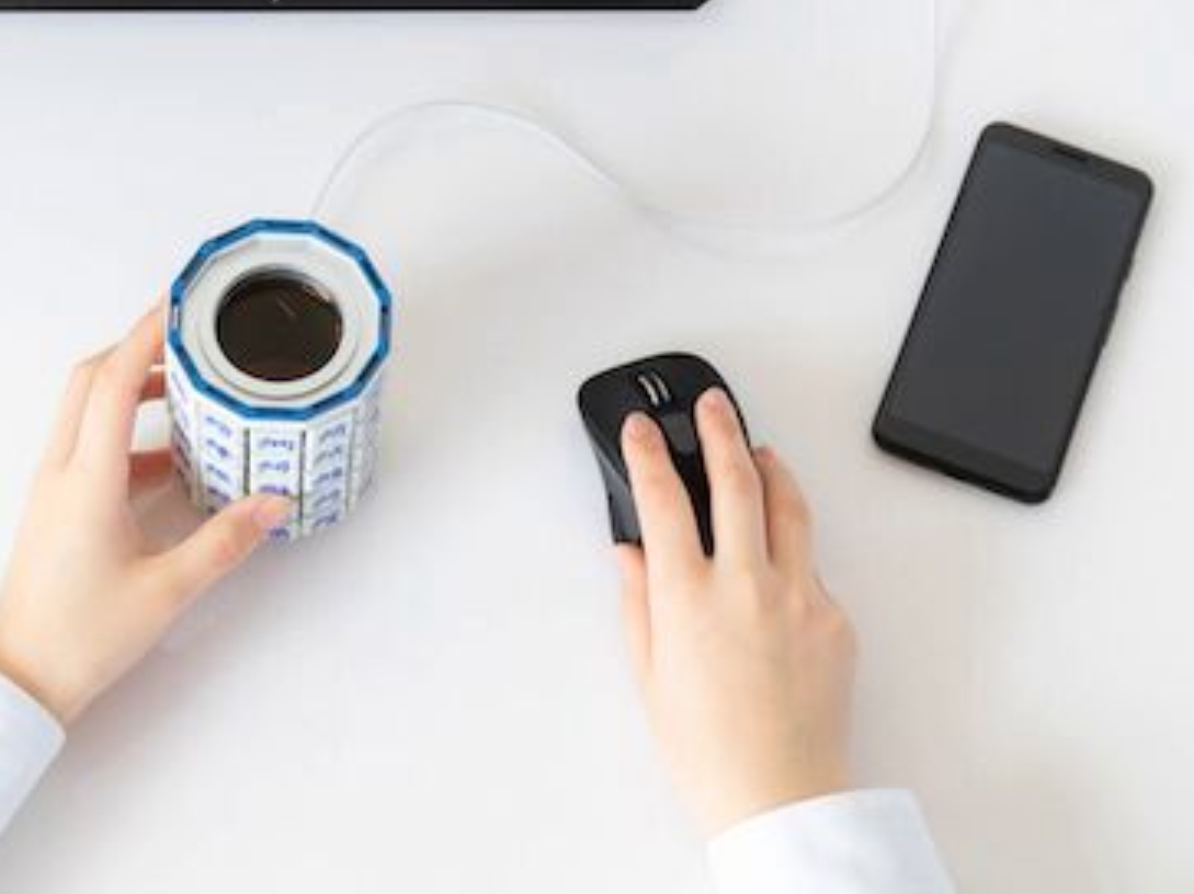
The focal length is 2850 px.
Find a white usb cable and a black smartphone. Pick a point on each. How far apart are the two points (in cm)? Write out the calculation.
White usb cable: at (685, 218), depth ≈ 114.5 cm
Black smartphone: at (1014, 313), depth ≈ 111.3 cm
Difference across the image ≈ 12.9 cm
Depth difference = 114.5 − 111.3 = 3.2 cm
Total distance = √(difference across the image² + depth difference²) = √(12.9² + 3.2²) = 13.3 cm
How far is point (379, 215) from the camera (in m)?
1.146
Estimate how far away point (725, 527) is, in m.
1.041
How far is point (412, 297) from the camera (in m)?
1.129
